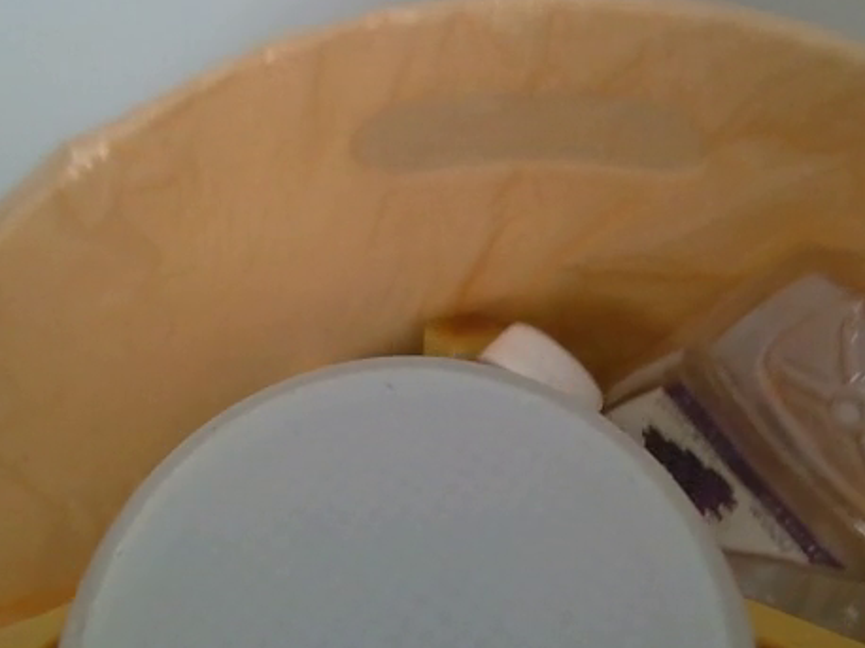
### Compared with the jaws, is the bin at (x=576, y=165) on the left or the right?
Right.

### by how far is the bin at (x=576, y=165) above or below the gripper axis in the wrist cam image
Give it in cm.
2.2 centimetres up.

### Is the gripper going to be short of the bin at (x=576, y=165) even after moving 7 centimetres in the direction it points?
Yes.

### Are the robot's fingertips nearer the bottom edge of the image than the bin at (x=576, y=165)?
Yes.

